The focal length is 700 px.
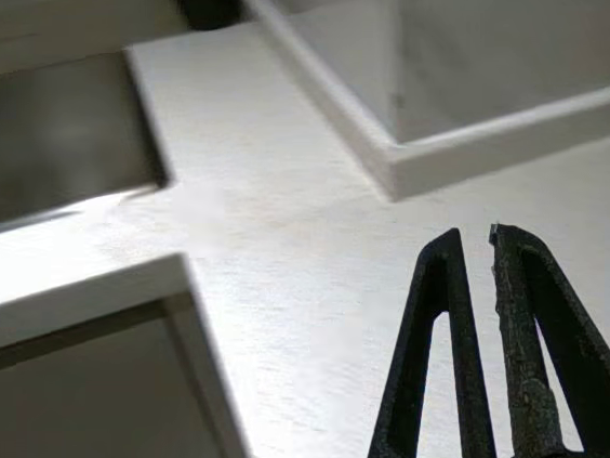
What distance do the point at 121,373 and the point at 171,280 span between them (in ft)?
0.353

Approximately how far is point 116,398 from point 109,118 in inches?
17.81

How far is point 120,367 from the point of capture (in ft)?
2.030

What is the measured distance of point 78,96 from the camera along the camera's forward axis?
947 mm

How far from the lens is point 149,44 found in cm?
91.3

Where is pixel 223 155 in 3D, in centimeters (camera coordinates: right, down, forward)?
(-7.1, -6.7, 67.0)

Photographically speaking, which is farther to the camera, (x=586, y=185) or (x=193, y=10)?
(x=193, y=10)

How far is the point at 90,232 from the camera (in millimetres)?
599

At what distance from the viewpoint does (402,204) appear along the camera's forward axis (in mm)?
567

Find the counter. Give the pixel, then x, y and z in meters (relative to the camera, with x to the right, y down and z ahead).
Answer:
(281, 234), at (-0.016, 0.005, 0.558)

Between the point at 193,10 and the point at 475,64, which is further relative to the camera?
the point at 193,10

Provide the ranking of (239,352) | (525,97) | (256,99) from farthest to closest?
(256,99) > (525,97) > (239,352)

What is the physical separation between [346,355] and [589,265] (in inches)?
7.27

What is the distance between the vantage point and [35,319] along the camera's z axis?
558 millimetres

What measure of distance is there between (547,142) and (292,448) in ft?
1.162

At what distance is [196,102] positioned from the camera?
0.770 m

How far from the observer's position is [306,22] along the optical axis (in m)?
0.709

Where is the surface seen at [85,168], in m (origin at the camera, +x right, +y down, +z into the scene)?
(-0.284, -0.079, 1.001)
